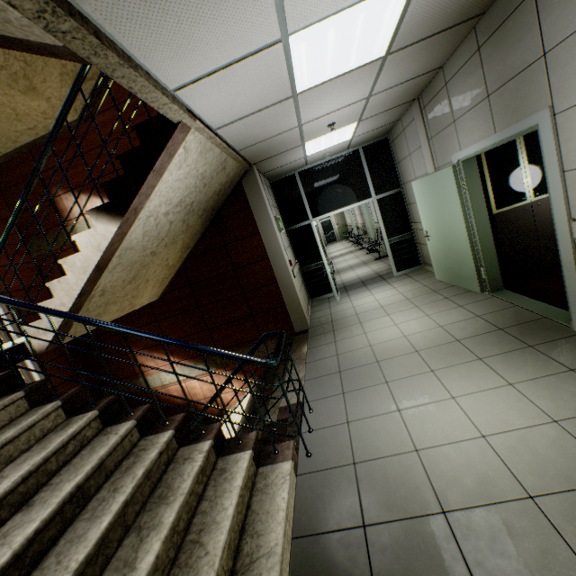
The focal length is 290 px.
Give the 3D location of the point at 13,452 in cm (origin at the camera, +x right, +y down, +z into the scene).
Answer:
(-197, 118, 207)

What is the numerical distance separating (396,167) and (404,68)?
355cm

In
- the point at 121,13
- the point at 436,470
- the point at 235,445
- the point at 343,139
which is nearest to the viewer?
the point at 121,13

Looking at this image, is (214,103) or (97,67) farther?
(214,103)

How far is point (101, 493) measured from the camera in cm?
194

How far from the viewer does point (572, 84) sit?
225 cm

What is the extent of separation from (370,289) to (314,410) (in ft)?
14.4

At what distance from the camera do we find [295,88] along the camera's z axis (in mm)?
3033

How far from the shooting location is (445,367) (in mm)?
3133

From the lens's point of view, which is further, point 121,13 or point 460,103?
point 460,103

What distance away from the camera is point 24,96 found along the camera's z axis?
424 centimetres

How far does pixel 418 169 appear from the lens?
5.64 metres

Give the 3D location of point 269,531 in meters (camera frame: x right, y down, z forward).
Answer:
(-0.12, 1.56, 1.85)

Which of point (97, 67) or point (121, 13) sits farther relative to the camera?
point (97, 67)

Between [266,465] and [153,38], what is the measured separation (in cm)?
314

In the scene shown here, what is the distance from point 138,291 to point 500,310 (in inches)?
210

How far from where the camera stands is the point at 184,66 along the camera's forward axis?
2096mm

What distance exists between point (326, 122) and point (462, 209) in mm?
2435

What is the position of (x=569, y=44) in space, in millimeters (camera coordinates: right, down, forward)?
(2131, -1844, 2182)

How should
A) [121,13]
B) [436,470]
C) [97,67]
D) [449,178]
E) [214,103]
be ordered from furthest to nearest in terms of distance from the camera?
[449,178] → [214,103] → [436,470] → [97,67] → [121,13]

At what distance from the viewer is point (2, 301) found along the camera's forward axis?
242cm

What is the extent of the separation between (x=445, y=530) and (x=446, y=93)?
482 cm

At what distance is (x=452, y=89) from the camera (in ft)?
12.4
